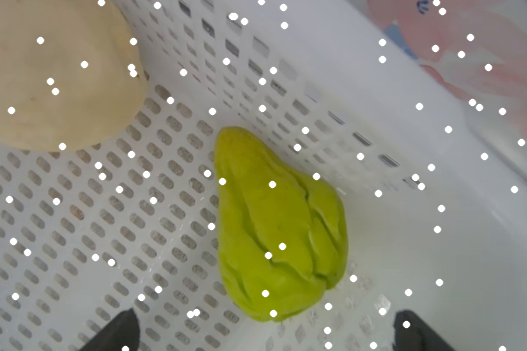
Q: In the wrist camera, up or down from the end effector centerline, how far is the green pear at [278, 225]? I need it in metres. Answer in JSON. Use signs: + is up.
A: {"up_m": 0.009}
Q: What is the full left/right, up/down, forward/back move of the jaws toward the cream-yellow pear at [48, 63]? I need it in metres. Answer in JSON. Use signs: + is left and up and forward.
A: {"left_m": 0.091, "up_m": 0.068, "forward_m": 0.059}
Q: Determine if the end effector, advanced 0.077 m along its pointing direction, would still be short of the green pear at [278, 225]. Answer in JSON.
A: {"answer": false}
